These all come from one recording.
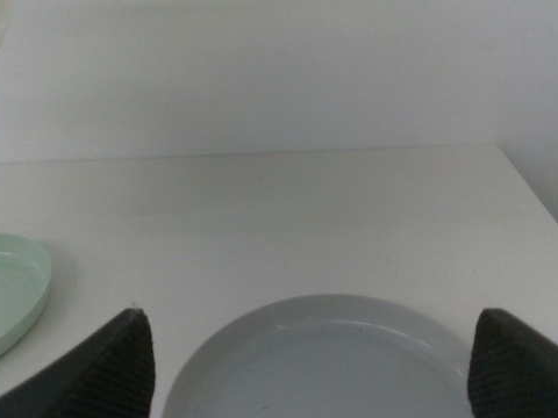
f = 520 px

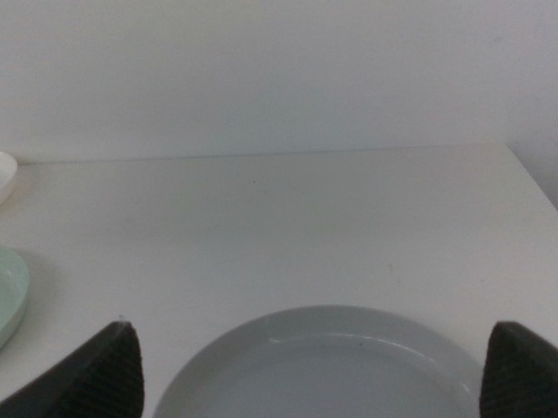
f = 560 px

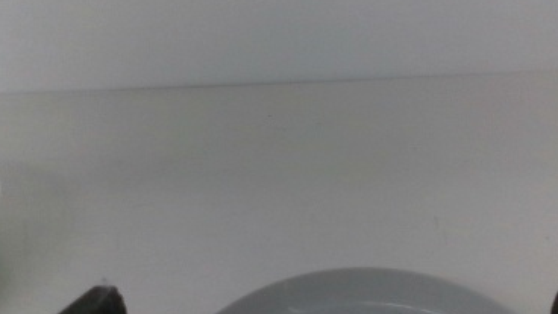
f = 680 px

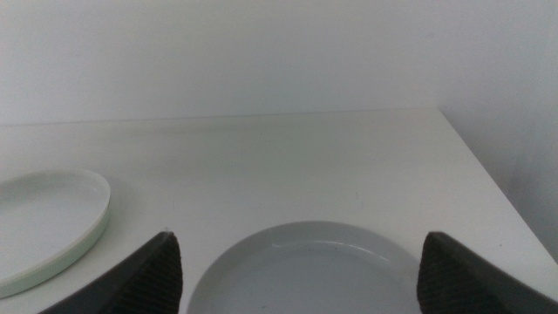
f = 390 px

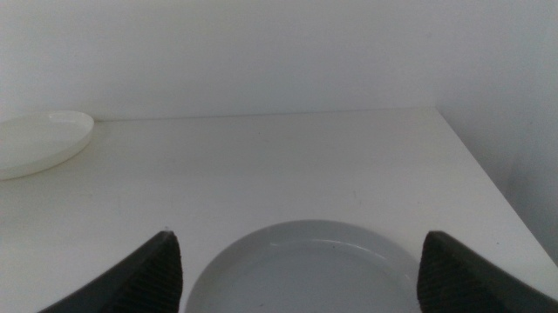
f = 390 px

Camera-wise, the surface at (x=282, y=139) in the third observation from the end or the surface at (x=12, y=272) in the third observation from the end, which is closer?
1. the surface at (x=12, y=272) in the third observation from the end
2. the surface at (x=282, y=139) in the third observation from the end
1
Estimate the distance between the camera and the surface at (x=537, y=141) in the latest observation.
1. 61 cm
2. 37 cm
1
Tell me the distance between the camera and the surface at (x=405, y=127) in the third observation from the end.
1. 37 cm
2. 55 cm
2
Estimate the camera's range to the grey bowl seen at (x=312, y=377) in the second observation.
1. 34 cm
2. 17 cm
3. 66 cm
1
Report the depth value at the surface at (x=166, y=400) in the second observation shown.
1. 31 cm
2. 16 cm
1
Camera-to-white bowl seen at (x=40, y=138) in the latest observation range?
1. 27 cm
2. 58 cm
2
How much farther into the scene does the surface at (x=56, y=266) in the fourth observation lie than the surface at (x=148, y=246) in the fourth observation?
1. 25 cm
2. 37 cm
1
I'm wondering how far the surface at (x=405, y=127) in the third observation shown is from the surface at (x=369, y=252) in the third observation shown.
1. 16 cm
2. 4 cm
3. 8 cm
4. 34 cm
1
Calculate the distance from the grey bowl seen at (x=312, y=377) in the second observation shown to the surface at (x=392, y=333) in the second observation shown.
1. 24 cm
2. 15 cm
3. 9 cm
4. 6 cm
4
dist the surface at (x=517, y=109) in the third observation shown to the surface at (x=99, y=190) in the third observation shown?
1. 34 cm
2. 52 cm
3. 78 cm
1
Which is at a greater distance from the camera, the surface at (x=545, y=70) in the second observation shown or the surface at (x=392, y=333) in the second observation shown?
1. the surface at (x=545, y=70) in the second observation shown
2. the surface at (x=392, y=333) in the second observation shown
1
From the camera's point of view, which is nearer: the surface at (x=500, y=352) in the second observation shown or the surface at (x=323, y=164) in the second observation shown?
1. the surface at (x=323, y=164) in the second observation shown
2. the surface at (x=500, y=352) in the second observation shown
2
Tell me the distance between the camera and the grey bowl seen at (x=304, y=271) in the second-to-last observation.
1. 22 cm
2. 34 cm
2
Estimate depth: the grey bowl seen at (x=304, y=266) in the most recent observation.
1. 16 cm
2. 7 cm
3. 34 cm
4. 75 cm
3
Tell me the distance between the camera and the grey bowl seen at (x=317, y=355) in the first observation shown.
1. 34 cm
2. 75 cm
1
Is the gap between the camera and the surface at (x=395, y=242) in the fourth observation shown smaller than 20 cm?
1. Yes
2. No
2
